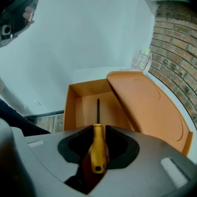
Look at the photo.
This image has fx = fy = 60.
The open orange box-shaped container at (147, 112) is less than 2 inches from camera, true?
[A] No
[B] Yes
[A]
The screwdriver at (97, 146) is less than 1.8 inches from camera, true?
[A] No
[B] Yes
[A]
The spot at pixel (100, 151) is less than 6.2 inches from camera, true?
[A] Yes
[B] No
[A]
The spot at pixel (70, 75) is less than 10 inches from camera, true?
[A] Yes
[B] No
[B]
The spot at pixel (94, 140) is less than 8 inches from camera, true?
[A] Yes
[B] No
[A]
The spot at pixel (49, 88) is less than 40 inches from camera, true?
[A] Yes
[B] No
[A]
